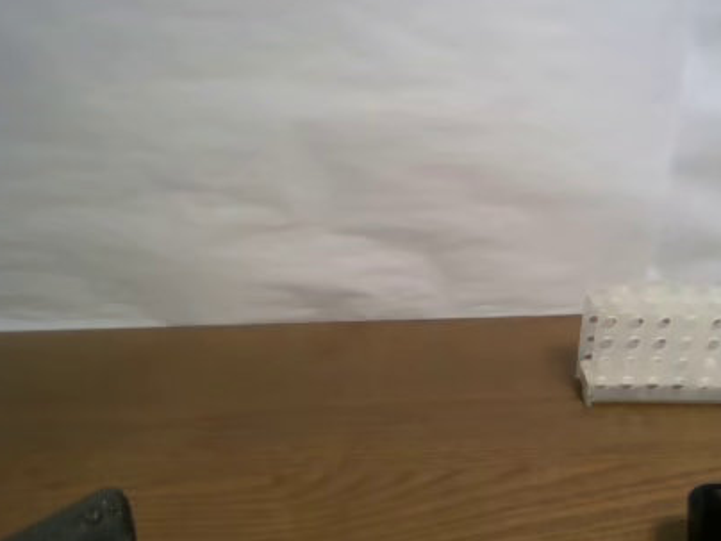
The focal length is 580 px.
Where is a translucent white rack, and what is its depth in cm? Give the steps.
Position in the image: (682, 343)
Edge pixels: (699, 402), (701, 288)
Span in pixels = √((701 − 699)² + (402 − 288)²) = 114 px
Real span ≈ 10.0 cm
Distance from the camera = focal length × real span / span in pixels = 580 × 10.0 / 114 = 50.9 cm
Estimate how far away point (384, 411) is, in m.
0.502
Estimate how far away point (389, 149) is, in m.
0.586
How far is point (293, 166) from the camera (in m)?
0.590
